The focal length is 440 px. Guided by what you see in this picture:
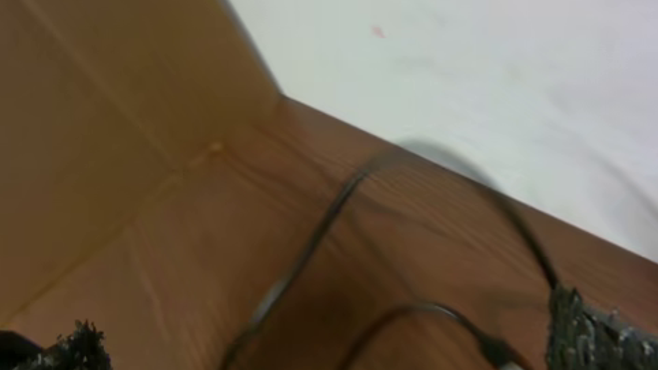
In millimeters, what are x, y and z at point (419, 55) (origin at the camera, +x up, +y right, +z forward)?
(112, 78, 387)

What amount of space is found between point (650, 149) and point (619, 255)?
111 millimetres

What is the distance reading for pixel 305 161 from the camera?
2.000 ft

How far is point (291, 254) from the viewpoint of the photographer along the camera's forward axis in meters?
0.498

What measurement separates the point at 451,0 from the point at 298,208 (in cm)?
30.7

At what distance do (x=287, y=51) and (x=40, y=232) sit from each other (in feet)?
1.541

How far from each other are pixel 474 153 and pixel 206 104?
0.469 metres

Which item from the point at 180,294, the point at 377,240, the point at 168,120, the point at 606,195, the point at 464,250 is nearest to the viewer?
the point at 606,195

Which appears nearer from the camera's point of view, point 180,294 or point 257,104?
point 180,294

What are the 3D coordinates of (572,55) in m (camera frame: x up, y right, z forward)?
(0.077, 0.145, 0.270)

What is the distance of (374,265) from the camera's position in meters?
0.440

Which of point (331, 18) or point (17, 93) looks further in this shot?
point (17, 93)

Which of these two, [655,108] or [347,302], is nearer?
[655,108]

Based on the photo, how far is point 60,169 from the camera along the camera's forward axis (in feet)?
2.131

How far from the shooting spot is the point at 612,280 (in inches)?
13.27

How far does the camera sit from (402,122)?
496 millimetres

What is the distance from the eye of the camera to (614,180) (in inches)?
12.27

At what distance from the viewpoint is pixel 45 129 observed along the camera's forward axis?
62.2cm

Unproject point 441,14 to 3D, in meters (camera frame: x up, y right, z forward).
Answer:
(0.126, 0.083, 0.332)

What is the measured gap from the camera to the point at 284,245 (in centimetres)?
51.3

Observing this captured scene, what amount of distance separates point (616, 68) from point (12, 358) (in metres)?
0.394

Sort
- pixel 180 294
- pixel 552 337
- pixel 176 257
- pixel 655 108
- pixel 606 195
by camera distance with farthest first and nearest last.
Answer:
pixel 176 257 → pixel 180 294 → pixel 606 195 → pixel 655 108 → pixel 552 337

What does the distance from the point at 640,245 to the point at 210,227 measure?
0.473m
